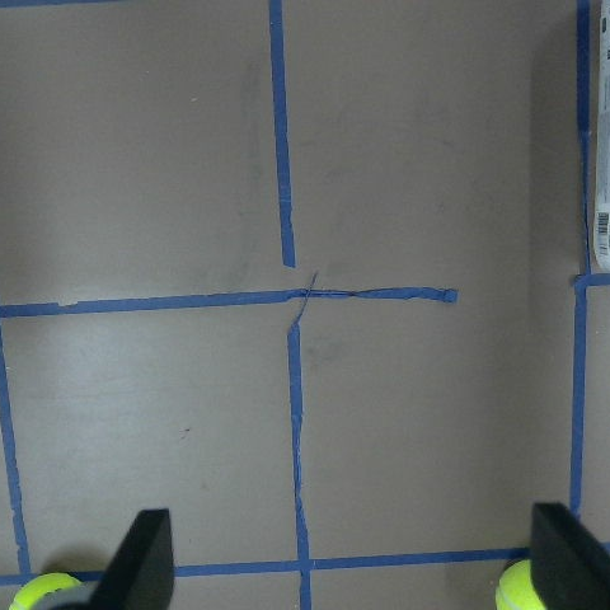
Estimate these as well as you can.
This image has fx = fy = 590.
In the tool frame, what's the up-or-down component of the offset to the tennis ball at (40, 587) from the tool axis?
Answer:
down by 20.3 cm
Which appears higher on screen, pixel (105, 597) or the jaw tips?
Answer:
the jaw tips
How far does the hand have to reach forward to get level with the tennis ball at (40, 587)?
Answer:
29.6 cm
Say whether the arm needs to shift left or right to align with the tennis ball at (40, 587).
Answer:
left
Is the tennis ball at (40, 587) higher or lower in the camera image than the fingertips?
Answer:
lower
